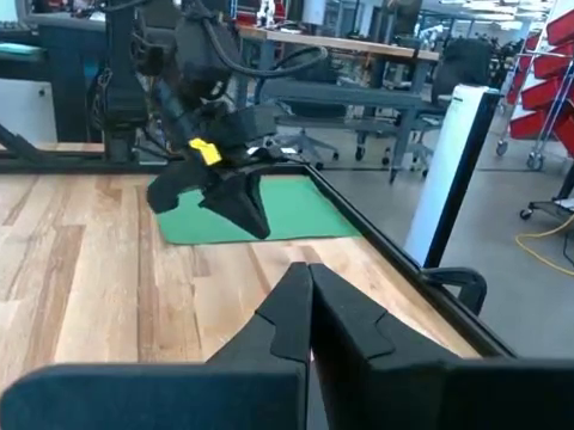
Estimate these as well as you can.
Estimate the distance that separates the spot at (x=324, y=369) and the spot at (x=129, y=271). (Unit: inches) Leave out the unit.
16.3
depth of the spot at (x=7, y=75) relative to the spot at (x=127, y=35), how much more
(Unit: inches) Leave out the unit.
11.2
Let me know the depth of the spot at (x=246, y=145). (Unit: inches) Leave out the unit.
16.1
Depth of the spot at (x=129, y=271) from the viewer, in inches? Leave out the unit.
17.8
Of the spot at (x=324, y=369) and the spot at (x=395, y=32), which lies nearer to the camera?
spot at (x=324, y=369)
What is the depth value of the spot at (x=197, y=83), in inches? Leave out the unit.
14.7
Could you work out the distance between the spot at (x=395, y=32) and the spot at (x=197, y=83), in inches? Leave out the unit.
130.4
